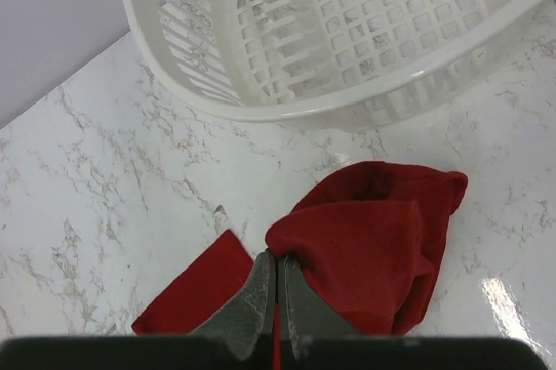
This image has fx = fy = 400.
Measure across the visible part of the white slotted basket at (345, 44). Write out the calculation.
Physical span ~ 33.5 cm
Edge pixels: (139, 45), (514, 45)
Apparent span = 514 - 139 = 375 px
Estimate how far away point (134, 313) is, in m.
0.538
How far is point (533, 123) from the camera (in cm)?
37.0
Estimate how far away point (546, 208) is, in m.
0.359
